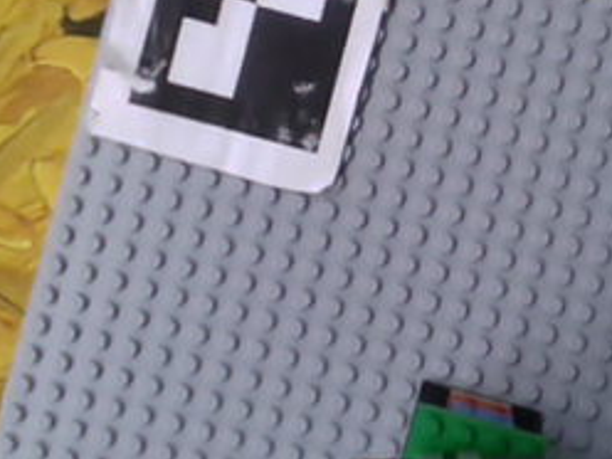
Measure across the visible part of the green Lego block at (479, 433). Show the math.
True size ≈ 2.9 cm
Opposite edges: (410, 433), (529, 433)
Size in pixels = 529 − 410 = 119 px
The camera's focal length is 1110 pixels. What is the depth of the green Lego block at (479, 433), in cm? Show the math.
Depth = focal length × true size ÷ size in pixels = 1110 × 2.9 ÷ 119 = 27.1 cm
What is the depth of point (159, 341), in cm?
29.0
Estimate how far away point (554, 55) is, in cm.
28.7
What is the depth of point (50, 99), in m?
0.288
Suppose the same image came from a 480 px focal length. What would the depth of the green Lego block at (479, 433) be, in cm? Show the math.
Depth = focal length × true size ÷ size in pixels = 480 × 2.9 ÷ 119 = 11.7 cm
